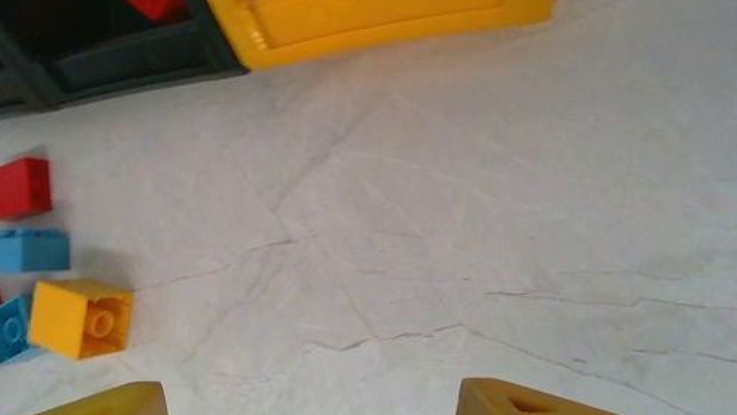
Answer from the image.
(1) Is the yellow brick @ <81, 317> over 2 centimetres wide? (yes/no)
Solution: Yes.
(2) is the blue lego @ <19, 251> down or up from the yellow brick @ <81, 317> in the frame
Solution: Up.
